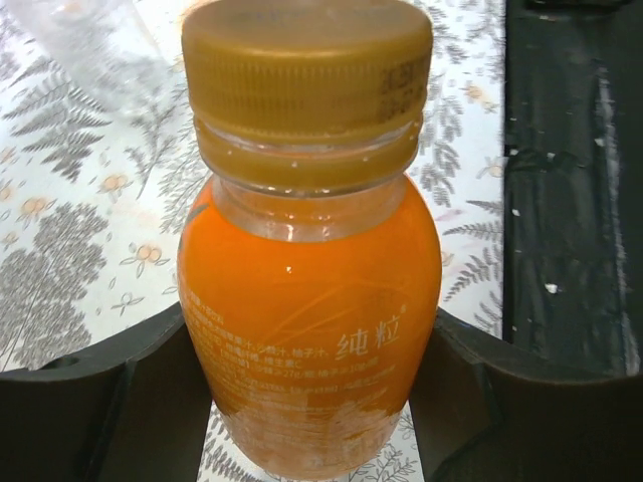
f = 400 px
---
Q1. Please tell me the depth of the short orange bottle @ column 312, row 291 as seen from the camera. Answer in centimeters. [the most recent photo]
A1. 6.8 cm

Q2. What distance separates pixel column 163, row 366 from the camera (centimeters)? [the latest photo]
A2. 8.8 cm

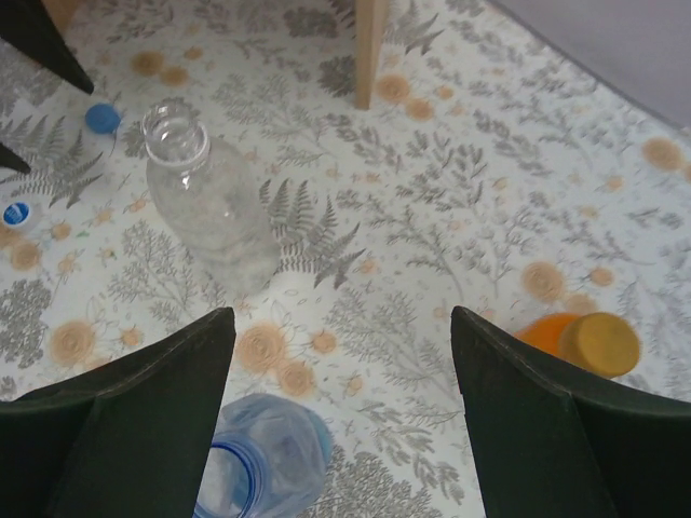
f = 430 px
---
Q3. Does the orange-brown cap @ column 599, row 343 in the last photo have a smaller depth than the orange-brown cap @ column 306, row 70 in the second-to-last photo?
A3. no

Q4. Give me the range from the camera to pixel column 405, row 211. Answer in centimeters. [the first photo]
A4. 7.8 cm

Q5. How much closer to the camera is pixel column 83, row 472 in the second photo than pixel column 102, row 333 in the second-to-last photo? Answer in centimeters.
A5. 18.1 cm

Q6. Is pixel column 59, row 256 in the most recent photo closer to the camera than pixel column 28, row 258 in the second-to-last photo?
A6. no

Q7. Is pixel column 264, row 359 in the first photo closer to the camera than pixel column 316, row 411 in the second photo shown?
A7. yes

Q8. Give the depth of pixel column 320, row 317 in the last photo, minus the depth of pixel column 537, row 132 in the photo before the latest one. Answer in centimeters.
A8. 10.9 cm

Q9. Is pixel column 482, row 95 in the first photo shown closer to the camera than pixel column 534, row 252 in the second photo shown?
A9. yes

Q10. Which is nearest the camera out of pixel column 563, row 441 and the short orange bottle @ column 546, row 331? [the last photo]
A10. pixel column 563, row 441

